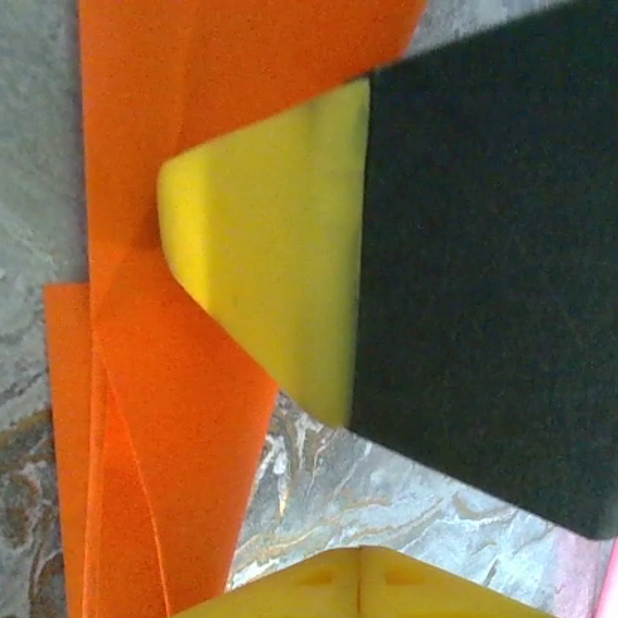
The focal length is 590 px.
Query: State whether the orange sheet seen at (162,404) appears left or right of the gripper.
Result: left
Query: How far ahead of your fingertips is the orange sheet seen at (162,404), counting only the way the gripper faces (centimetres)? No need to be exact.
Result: 1
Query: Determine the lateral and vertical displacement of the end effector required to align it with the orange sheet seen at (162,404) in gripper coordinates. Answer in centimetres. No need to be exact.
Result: left by 3; up by 3
